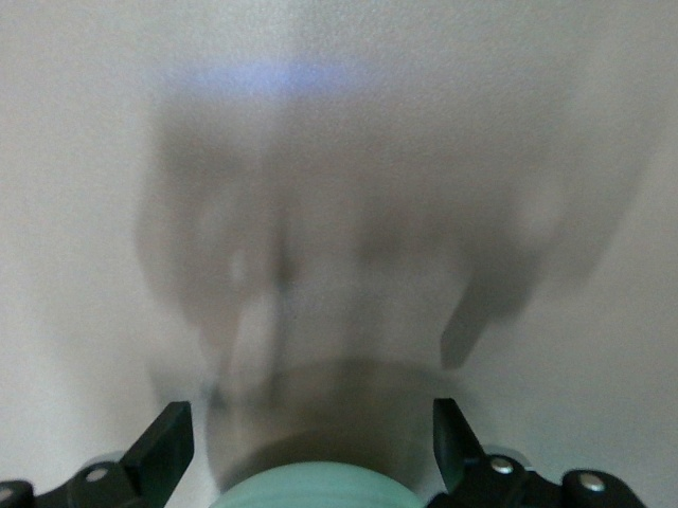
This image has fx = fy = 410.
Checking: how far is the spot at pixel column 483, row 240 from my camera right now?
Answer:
Approx. 13.6cm
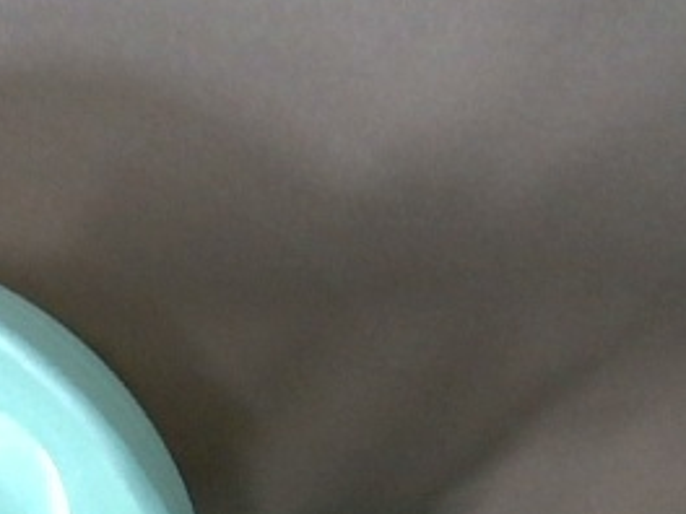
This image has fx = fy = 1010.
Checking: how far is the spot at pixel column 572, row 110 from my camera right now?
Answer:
Approx. 16.7cm
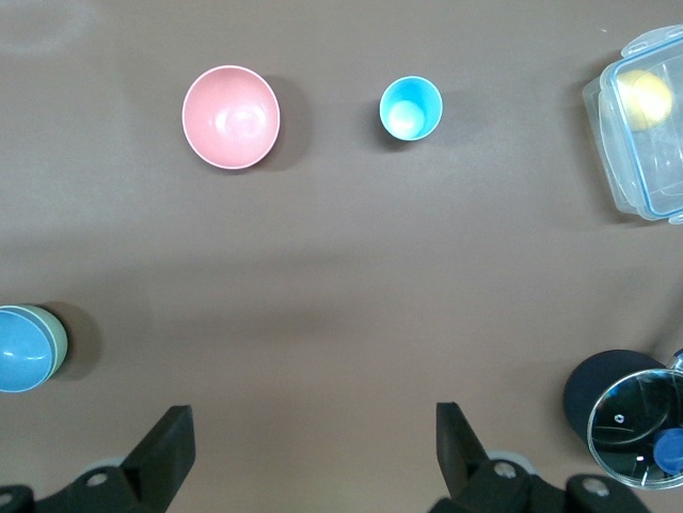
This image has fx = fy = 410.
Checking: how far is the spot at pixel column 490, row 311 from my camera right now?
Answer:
Approx. 62.0cm
